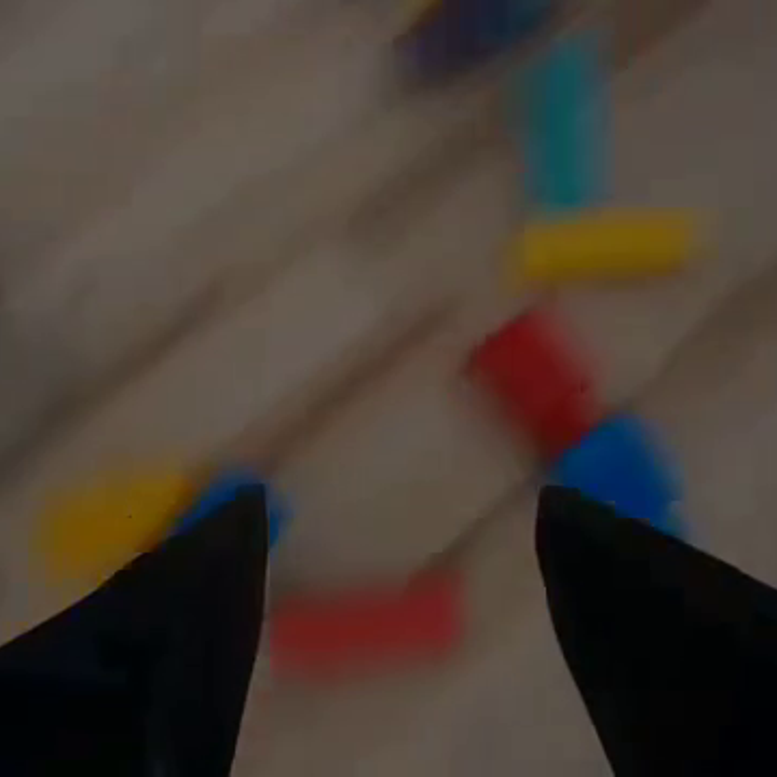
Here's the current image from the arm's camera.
Teleop check: in the wrist view, should I jog up or down to line up with the chunky red block @ (361, 633), and how far in centimetres? Tell me briefly.
Shift 12.5 cm down to line up.
